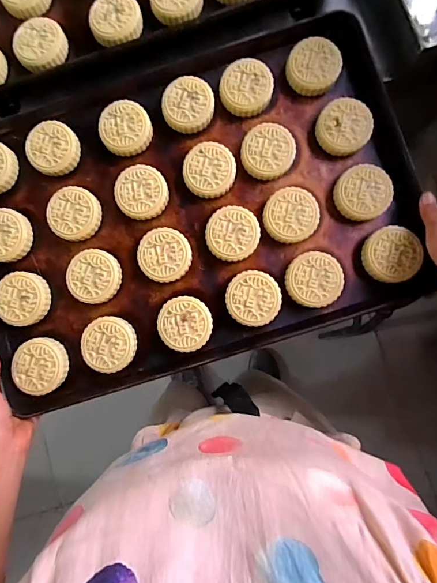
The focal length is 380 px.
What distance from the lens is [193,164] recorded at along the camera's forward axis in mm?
502

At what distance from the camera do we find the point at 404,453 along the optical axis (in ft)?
4.461

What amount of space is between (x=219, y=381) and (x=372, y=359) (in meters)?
0.545

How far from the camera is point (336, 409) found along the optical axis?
1.418 metres

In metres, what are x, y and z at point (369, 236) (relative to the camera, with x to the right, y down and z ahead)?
(0.200, -0.075, 0.517)

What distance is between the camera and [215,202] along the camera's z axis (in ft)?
1.727

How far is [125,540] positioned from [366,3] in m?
0.690

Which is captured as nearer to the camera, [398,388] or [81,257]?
[81,257]

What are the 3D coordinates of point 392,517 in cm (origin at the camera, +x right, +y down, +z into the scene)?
(10.9, 14.1, 25.5)

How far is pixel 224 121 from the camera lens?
52.6 cm

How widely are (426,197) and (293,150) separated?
176 millimetres

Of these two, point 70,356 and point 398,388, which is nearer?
point 70,356

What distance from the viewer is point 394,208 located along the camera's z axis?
52.2 cm

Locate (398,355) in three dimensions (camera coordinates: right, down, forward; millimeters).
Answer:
(608, 213, 1347)

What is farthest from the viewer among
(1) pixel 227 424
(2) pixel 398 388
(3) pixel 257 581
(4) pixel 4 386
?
(2) pixel 398 388

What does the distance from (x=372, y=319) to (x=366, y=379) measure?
1.718ft

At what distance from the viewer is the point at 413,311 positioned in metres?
1.292

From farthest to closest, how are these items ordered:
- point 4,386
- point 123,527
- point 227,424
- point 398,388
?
point 398,388
point 4,386
point 227,424
point 123,527

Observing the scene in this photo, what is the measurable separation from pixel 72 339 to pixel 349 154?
0.455 metres

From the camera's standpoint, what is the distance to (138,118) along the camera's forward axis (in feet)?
1.647

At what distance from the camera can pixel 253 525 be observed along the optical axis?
25.2 cm

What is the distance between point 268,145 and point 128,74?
0.734 feet

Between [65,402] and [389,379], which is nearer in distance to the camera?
[65,402]
